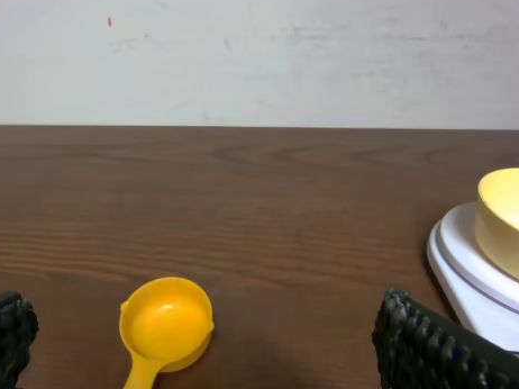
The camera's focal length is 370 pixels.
**Question:** Would you say the yellow scoop at (166, 310) is left or right of the gripper? Answer in a sentence.
**Answer:** Aligning the TCP with the yellow scoop at (166, 310) requires a shift to the left.

**Question:** Would you say the white scale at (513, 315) is left or right of the gripper? Answer in a sentence.
**Answer:** Aligning the TCP with the white scale requires a shift to the right.

**Question:** How much farther forward along the gripper's axis is the yellow scoop at (166, 310) than the fingertips? Answer in a sentence.
**Answer:** Ignoring sideways offset, the yellow scoop at (166, 310) is ahead of the fingertips along the tool axis by 13.9 centimeters.

**Question:** How far does the hand have to reach forward to get level with the white scale? Answer in a sentence.
**Answer:** In the pointing direction, the distance still to close between the jaws and the white scale is 11.7 centimeters.

